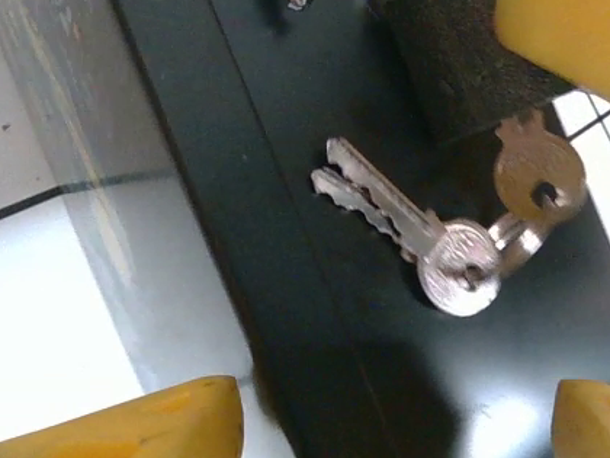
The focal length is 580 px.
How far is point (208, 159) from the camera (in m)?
0.091
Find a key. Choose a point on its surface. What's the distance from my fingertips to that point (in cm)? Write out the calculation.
Where the fingertips would meet: pixel (398, 406), depth ~ 9.4 cm
Key: pixel (535, 157), depth ~ 10.7 cm
Forward = object depth - fingertip depth = 10.7 - 9.4 = 1.3 cm
Right of the fingertips ~ 2.6 cm
Down from the fingertips ~ -4.1 cm
Distance = sqrt(forward**2 + right**2 + down**2) = sqrt(1.3**2 + 2.6**2 + (-4.1)**2) = 5.0 cm
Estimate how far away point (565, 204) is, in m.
0.106
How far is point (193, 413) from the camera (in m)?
0.077
